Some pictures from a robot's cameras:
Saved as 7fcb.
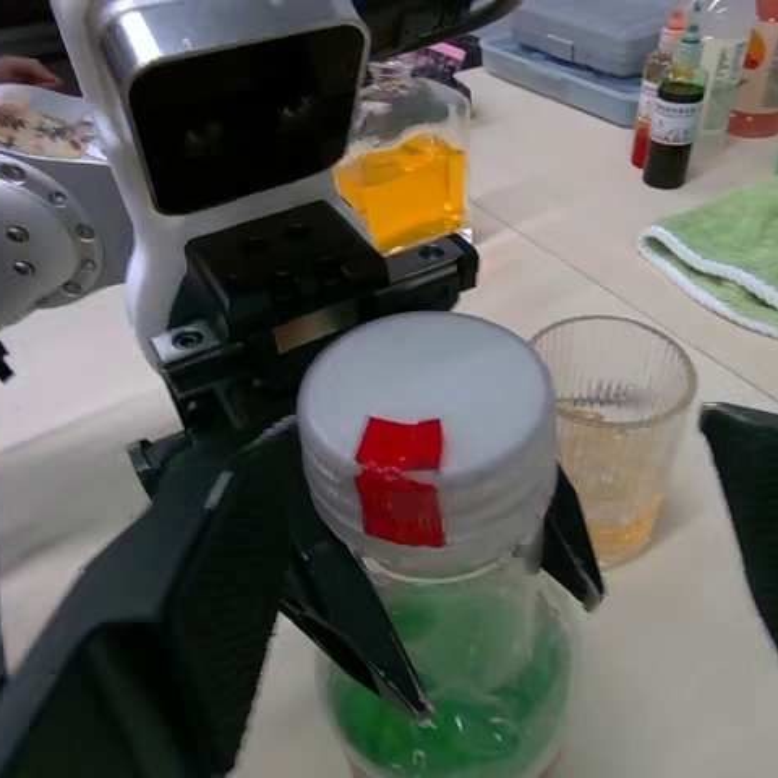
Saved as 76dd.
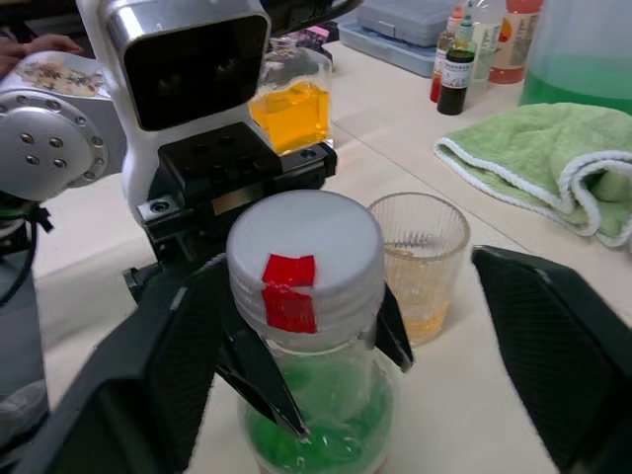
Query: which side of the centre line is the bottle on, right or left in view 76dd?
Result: Right
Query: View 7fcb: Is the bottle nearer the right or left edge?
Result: Right
